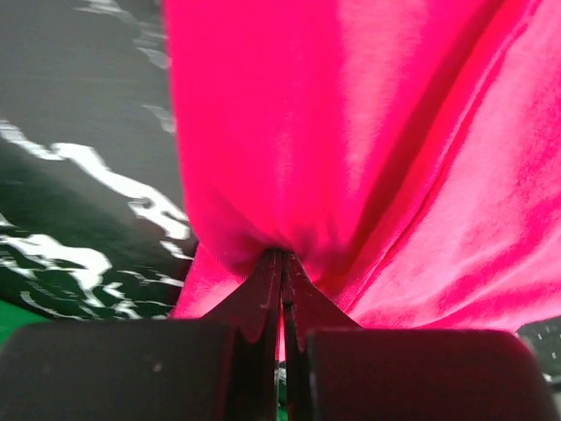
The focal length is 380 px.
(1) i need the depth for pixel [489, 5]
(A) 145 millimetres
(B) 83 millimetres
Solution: B
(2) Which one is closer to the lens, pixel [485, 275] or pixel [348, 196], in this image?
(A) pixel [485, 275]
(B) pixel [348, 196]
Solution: B
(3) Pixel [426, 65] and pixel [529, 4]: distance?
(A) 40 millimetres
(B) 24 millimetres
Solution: B
